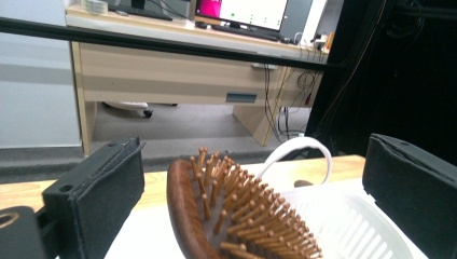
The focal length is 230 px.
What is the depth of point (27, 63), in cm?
100.0
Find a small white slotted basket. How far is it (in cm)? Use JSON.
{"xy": [349, 227], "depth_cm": 24.9}
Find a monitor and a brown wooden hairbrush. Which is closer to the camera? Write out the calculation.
Monitor: at (259, 13), depth ~ 158.1 cm
Brown wooden hairbrush: at (235, 221), depth ~ 11.4 cm
Compare the depths: 11.4 < 158.1
Answer: brown wooden hairbrush
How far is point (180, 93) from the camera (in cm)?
136.0
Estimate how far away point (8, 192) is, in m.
0.305
